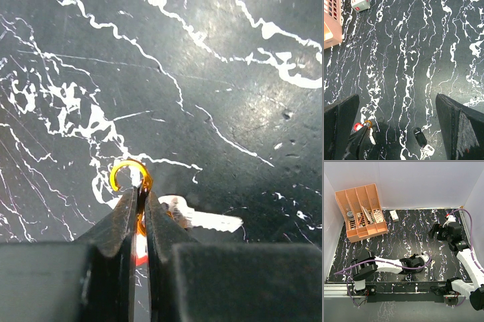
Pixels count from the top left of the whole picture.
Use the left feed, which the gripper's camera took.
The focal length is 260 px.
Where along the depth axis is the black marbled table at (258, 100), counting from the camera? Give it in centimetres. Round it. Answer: Somewhere near 14 cm.
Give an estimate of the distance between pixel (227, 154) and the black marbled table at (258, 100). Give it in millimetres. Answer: Looks like 32 mm.
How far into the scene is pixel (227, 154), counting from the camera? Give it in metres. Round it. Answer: It's about 0.15 m away.
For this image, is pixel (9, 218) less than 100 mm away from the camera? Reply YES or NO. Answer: NO
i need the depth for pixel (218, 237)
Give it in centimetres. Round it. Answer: 16 cm or so.
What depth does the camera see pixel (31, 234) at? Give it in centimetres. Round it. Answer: Pixel (31, 234) sits about 25 cm away.
